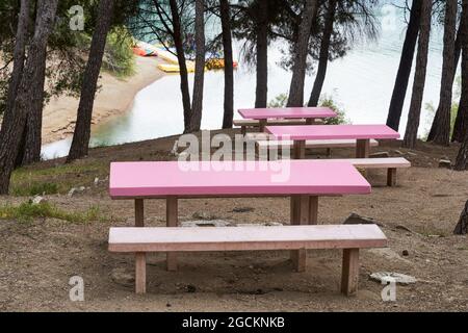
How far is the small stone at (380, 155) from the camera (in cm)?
1143.0
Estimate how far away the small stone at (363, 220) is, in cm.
679.7
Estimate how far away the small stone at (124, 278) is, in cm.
539.5
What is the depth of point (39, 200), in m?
7.809
